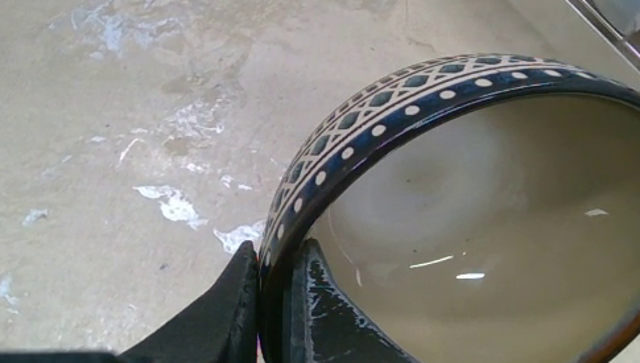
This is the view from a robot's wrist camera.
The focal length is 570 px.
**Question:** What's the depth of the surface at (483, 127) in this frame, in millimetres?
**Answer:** 156 mm

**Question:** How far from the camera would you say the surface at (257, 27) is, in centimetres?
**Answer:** 34.1 cm

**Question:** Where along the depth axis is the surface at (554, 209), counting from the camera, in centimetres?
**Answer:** 16.5 cm

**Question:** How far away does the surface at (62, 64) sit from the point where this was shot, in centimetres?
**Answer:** 32.2 cm

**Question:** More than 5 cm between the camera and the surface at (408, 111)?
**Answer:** yes

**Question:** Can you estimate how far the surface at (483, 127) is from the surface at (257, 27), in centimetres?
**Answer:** 21.8 cm

